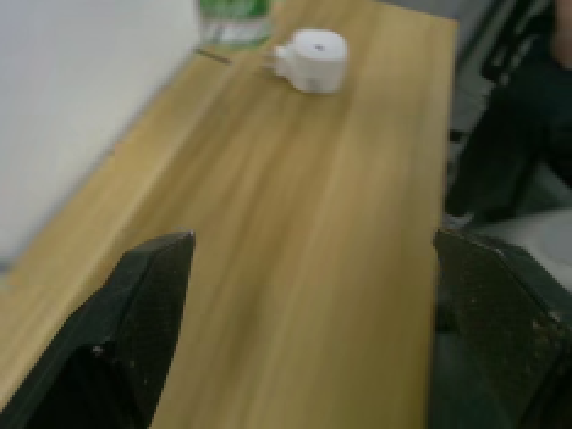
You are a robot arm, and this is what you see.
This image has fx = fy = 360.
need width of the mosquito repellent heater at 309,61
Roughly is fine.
Approximately 3 inches.
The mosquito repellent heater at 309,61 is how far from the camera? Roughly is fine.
Approximately 14 inches.
